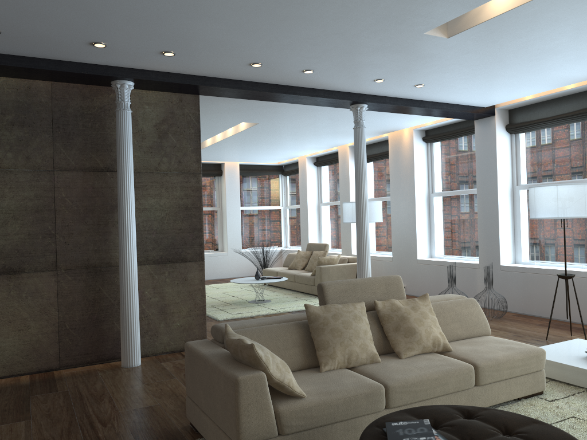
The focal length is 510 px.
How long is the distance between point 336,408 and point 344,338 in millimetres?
614

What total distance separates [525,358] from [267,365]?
212 cm

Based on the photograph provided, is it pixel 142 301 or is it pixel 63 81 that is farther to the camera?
pixel 142 301

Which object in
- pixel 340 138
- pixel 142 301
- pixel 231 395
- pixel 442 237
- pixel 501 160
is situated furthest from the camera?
pixel 340 138

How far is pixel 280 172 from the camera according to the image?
14122 mm

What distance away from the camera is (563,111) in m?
6.86

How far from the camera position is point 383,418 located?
2698mm

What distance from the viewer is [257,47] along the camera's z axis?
4591mm

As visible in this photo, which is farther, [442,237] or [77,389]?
[442,237]

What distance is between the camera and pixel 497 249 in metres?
7.55

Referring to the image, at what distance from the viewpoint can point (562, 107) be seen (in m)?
6.88

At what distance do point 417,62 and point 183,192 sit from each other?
113 inches

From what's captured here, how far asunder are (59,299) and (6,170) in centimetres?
136

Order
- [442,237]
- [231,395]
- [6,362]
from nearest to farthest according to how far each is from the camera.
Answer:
[231,395]
[6,362]
[442,237]

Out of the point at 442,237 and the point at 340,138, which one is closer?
the point at 442,237

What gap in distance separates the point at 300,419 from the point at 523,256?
227 inches

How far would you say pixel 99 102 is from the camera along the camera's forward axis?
5.32 m

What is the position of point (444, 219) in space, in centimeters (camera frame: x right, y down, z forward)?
(265, -1, 893)

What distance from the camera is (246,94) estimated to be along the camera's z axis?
582 cm

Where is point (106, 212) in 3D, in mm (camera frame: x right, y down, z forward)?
(-1958, -81, 5335)

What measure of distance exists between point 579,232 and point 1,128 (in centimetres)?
697

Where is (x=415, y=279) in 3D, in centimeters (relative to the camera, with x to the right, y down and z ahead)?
(220, 108, 914)

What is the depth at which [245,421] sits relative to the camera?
2746 mm
